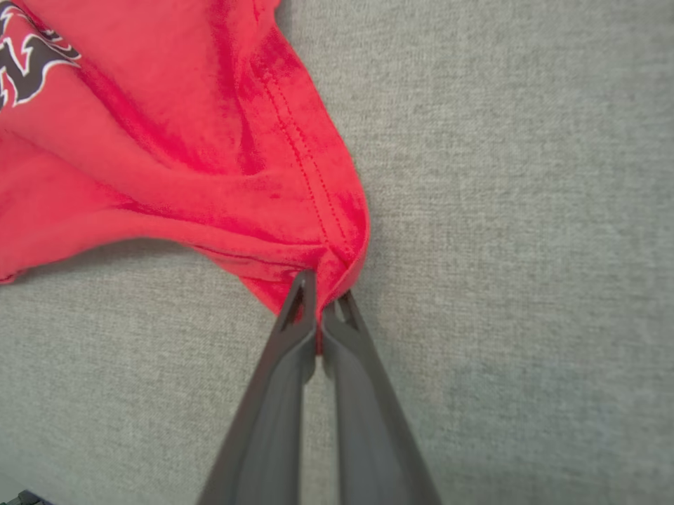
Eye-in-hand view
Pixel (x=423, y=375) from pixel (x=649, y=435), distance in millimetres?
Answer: roughly 55 mm
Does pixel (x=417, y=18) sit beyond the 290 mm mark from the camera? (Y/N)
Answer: N
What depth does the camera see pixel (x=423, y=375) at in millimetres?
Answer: Approximately 103 mm.
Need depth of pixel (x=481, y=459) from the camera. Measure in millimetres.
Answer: Its depth is about 97 mm.
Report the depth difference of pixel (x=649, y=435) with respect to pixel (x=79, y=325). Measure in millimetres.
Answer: Something like -50 mm.
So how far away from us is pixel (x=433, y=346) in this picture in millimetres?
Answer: Around 103 mm.
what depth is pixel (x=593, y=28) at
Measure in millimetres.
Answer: 108 mm or so.
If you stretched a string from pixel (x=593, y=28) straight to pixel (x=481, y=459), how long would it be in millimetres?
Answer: Approximately 131 mm.
